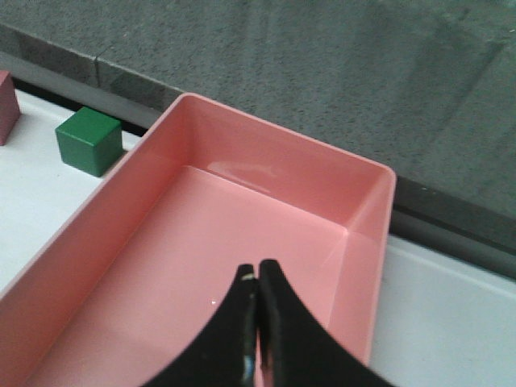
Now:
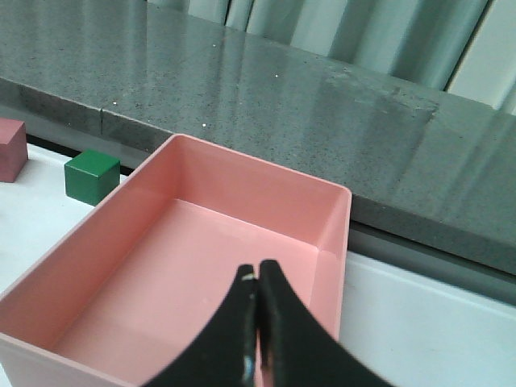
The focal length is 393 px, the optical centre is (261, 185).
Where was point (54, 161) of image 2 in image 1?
[49, 116]
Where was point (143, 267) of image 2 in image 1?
[147, 257]
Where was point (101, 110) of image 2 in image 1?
[95, 59]
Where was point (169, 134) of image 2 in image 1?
[177, 92]
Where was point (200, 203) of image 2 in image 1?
[214, 172]
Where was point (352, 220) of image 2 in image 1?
[395, 204]
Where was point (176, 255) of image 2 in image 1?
[185, 242]
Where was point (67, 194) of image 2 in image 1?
[63, 161]
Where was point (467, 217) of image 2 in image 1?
out of view
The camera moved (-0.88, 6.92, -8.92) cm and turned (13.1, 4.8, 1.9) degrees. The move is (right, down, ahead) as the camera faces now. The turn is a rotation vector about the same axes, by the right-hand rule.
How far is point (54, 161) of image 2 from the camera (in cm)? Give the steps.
Same point in image 1: (49, 116)
Lens distortion: small
Corrected for the turn = (49, 116) rotated by (-13.1, -4.8, -1.9) degrees = (6, 213)
Shift in y = 213 - 161 = 52 px
Pixels from centre = 213 - 185 = 28 px
Depth = (focal length × move down - pixels from centre × move ahead) / shift = (393 × 6.92 - 28 × (-8.92)) / 52 = (2719.56 - (-249.76)) / 52 = 2969.32 / 52 = 57.1 cm
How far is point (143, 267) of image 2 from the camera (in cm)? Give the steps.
Same point in image 1: (147, 257)
Lens distortion: small
Corrected for the turn = (147, 257) rotated by (-13.1, -4.8, -1.9) degrees = (104, 364)
Shift in y = 364 - 267 = 97 px
Pixels from centre = 364 - 185 = 179 px
Depth = (focal length × move down - pixels from centre × move ahead) / shift = (393 × 6.92 - 179 × (-8.92)) / 97 = (2719.56 - (-1596.68)) / 97 = 4316.24 / 97 = 44.5 cm
